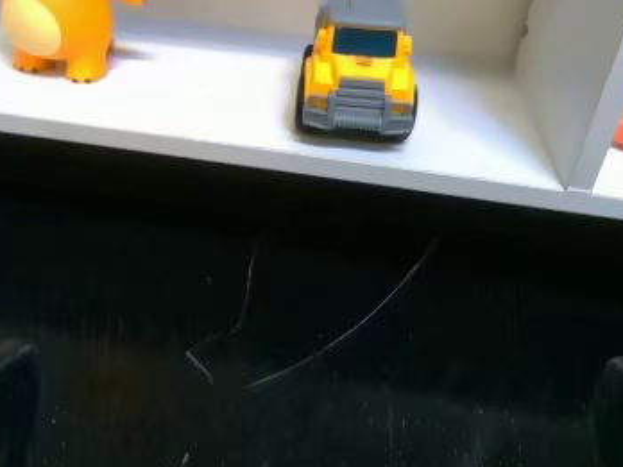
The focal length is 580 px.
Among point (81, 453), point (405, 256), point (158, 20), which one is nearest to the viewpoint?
point (81, 453)

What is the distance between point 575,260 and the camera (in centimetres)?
39.8

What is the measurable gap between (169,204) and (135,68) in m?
0.097

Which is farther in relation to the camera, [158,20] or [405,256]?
[158,20]

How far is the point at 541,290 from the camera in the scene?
0.371 meters

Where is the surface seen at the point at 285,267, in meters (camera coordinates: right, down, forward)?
(-0.017, 0.021, 0.368)

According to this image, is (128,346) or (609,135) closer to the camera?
(609,135)

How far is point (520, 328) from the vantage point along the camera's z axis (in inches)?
13.45

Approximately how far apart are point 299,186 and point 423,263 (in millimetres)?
114

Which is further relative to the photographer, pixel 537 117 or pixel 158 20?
pixel 158 20

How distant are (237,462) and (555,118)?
9.46 inches

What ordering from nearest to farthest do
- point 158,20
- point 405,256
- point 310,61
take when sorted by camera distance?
point 310,61 < point 405,256 < point 158,20

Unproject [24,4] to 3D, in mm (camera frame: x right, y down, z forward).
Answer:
(-163, -130, 316)

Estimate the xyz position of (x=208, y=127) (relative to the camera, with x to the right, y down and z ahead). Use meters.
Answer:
(-0.056, -0.058, 0.311)

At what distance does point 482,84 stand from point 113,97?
0.800 feet

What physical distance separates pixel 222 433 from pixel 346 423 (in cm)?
5.8

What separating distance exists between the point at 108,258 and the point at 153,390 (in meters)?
0.110

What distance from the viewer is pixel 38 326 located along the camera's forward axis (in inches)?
12.18

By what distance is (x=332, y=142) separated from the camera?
0.309 m

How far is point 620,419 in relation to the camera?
9.4 centimetres

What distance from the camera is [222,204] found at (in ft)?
1.369

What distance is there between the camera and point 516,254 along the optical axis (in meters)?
0.399

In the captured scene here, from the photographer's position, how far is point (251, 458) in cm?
25.8
